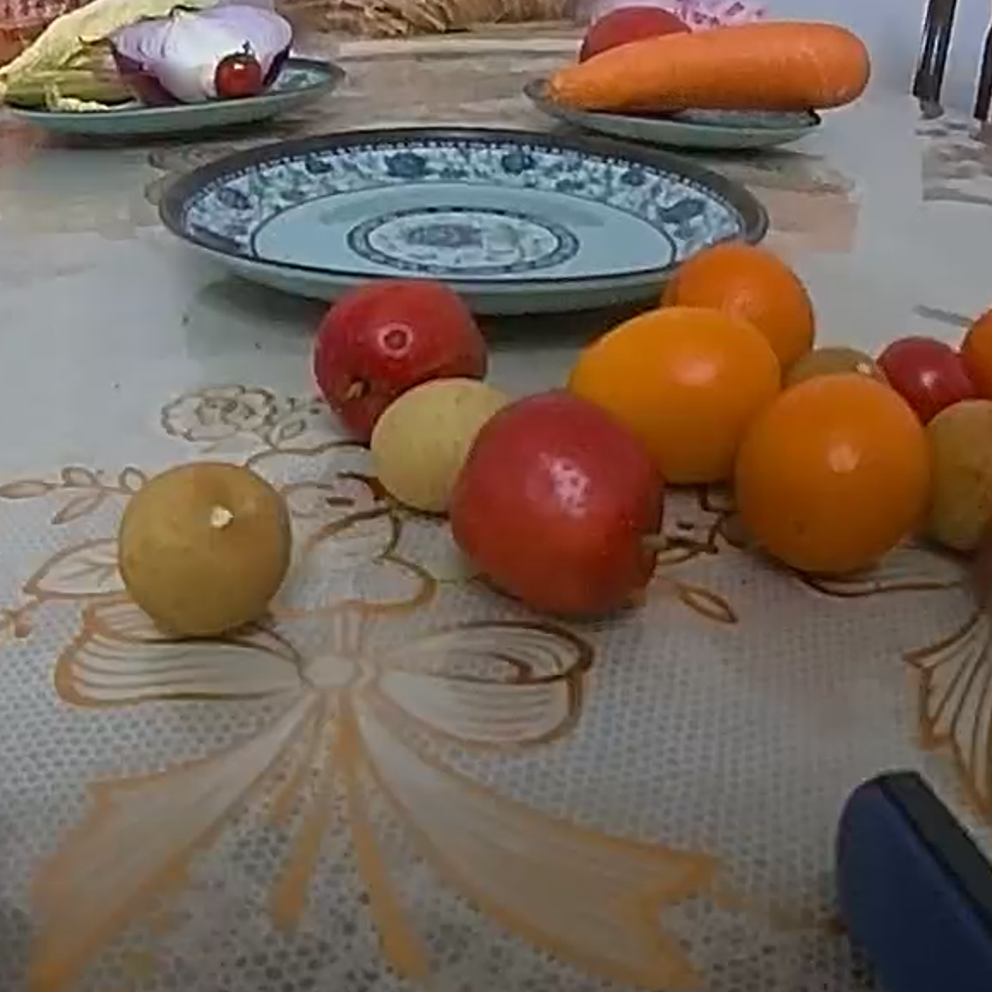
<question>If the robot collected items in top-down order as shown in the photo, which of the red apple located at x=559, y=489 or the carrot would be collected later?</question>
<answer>the red apple</answer>
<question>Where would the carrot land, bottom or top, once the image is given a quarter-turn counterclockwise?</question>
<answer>top</answer>
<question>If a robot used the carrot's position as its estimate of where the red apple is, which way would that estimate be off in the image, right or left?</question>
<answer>right</answer>
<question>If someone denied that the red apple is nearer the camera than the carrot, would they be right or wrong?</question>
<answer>wrong</answer>
